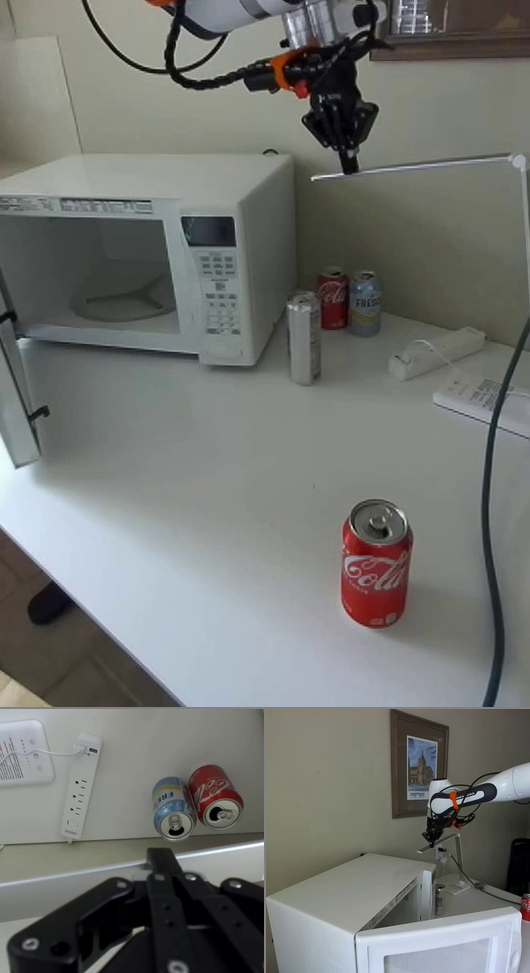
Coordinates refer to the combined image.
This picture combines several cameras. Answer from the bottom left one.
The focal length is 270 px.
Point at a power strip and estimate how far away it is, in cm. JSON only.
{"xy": [81, 787], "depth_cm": 49.1}
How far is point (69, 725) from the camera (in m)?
0.458
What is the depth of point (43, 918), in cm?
9.8
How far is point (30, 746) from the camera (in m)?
0.475
